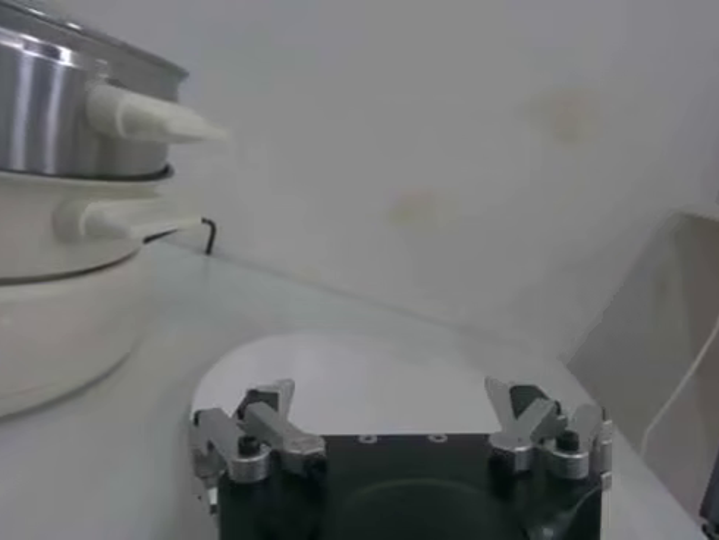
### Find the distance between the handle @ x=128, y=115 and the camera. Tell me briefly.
Roughly 24.6 centimeters from the viewpoint.

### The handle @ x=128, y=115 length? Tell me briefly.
I'd put the handle @ x=128, y=115 at 7.6 centimeters.

